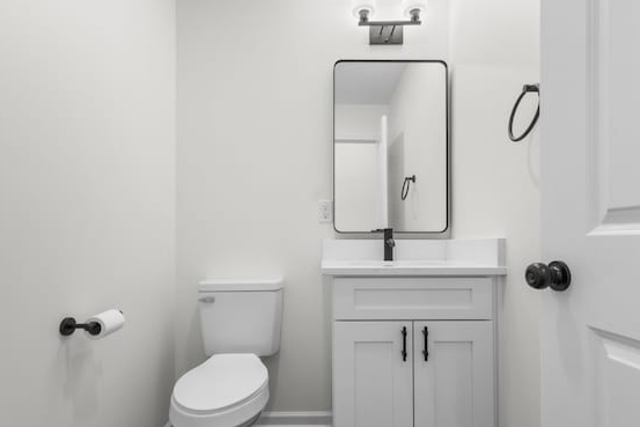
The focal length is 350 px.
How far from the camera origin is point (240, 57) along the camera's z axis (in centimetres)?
188

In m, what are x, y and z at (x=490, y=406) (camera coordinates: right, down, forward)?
(0.61, 0.70, 1.23)

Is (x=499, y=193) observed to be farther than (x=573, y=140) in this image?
Yes

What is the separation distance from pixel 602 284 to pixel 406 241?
1.25m

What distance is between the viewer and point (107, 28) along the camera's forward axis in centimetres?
132

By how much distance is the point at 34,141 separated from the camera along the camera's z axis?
3.21 ft

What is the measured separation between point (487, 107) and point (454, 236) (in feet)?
2.14

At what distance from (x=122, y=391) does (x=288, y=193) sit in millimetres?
1107

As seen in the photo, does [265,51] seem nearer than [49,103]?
No

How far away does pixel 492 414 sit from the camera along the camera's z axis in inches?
48.4

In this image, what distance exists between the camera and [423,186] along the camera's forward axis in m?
1.79

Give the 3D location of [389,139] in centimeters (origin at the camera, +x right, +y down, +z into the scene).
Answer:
(36, -38, 183)

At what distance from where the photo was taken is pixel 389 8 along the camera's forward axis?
1.87 metres

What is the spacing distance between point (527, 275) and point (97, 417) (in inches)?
54.8

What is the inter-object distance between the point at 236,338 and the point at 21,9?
4.53 ft

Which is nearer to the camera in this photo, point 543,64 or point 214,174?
point 543,64

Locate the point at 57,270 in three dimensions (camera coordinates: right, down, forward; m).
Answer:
(-0.77, 0.17, 1.05)

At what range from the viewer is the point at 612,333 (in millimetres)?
523

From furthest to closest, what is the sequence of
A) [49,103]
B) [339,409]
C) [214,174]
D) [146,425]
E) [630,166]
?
[214,174], [146,425], [339,409], [49,103], [630,166]

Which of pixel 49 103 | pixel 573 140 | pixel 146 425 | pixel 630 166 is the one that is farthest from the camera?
pixel 146 425

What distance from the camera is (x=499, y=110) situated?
4.27 feet

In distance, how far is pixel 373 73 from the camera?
1845mm

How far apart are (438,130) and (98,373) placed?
1781mm
